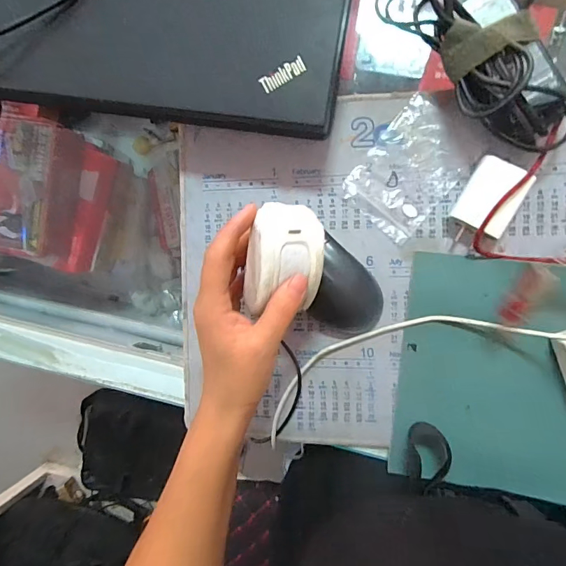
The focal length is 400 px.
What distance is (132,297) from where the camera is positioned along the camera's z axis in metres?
0.66

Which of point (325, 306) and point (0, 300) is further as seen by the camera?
point (0, 300)

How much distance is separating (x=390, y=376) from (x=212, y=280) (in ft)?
0.60

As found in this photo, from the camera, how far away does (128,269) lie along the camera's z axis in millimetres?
647

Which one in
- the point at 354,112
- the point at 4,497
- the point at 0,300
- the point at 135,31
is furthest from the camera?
the point at 4,497

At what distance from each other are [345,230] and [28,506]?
1.45 m

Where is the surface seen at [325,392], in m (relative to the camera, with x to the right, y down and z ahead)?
(0.037, 0.094, 0.354)

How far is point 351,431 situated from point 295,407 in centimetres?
5.1

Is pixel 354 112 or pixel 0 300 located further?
pixel 0 300

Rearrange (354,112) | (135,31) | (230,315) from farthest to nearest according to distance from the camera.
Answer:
(354,112) → (135,31) → (230,315)

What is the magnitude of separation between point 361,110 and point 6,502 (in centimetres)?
151.5

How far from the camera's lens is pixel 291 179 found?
340mm

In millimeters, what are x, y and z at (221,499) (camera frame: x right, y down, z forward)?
(-42, 147, 283)

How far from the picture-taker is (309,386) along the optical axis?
356 millimetres

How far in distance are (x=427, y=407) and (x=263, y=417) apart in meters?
0.14

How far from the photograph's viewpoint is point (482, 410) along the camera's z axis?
329 mm

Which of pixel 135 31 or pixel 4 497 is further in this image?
pixel 4 497

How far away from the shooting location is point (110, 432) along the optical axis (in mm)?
1360

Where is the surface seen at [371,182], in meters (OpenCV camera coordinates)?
(0.073, -0.083, 0.328)

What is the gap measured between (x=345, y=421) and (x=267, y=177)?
21.9cm

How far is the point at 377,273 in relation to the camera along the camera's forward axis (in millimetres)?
336

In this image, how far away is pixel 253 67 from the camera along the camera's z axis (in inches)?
10.87

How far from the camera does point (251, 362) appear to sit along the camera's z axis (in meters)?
0.26
